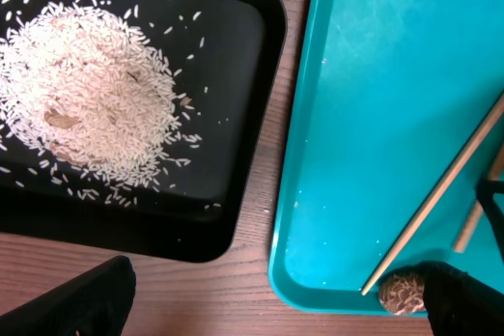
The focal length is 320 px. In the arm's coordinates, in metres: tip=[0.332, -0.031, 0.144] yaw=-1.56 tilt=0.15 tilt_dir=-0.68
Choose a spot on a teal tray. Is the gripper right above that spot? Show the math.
Teal tray: at (416, 51)
Spot straight below the gripper: (261, 140)
Gap right in the image ≈ 0.111 m
Gap up in the image ≈ 0.065 m
Image right, in the arm's axes = (cos(yaw), sin(yaw)) = (cos(-1.56), sin(-1.56)) = (0.011, -1.000)
Image up, in the arm's axes = (-sin(yaw), cos(yaw)) = (1.000, 0.011)
Move = gap right × image right + gap up × image up = 0.111 × (0.011, -1.000) + 0.065 × (1.000, 0.011) = (0.066, -0.110) m
New position = tip + move = (0.332, -0.031) + (0.066, -0.110) = (0.398, -0.141) m
Length of the move = √(0.066² + (-0.110)²) = 0.128 m
Lined up (within 0.02 m)? 0.128 ≥ 0.02, so no
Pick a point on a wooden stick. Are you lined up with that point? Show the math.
Wooden stick: at (471, 144)
Spot straight below the gripper: (261, 140)
Gap right in the image ≈ 0.166 m
Gap up in the image ≈ -0.004 m
Image right, in the arm's axes = (cos(yaw), sin(yaw)) = (cos(-1.56), sin(-1.56)) = (0.011, -1.000)
Image up, in the arm's axes = (-sin(yaw), cos(yaw)) = (1.000, 0.011)
Move = gap right × image right + gap up × image up = 0.166 × (0.011, -1.000) + (-0.004) × (1.000, 0.011) = (-0.002, -0.166) m
New position = tip + move = (0.332, -0.031) + (-0.002, -0.166) = (0.330, -0.197) m
Length of the move = √((-0.002)² + (-0.166)²) = 0.166 m
Lined up (within 0.02 m)? 0.166 ≥ 0.02, so no
